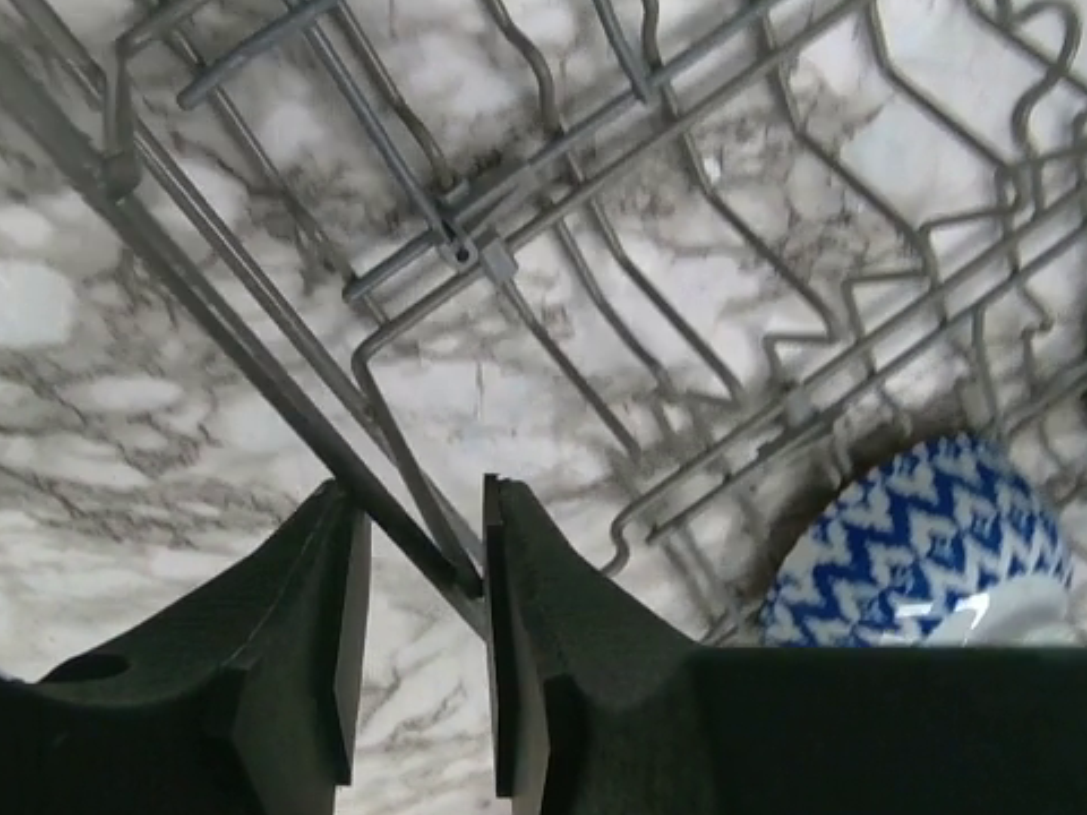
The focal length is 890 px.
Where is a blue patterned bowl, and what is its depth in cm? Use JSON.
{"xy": [945, 524], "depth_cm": 28.0}
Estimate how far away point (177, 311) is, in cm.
20.5
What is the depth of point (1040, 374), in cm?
32.3
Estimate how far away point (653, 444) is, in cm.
27.6
